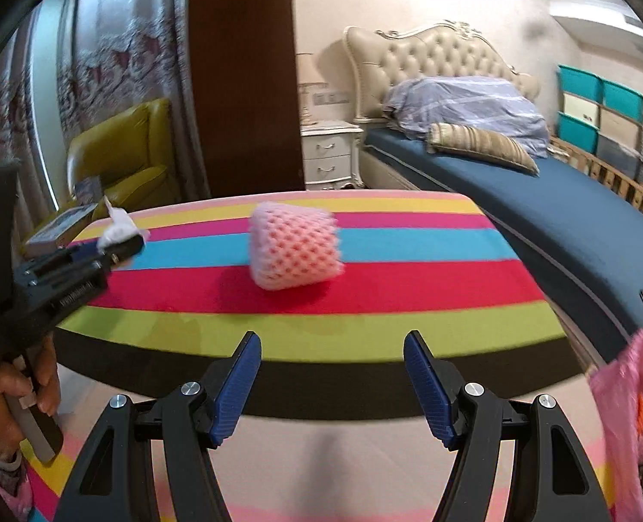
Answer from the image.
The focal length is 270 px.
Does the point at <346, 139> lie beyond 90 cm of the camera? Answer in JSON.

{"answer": true}

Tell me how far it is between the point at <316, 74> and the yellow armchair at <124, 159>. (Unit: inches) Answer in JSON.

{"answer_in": 49.7}

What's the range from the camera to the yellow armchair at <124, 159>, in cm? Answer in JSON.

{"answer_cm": 115.2}

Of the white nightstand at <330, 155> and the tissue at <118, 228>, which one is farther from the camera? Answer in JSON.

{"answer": "white nightstand"}

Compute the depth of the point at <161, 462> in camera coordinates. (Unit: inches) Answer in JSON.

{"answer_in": 4.4}

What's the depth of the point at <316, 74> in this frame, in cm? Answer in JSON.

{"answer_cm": 136.0}

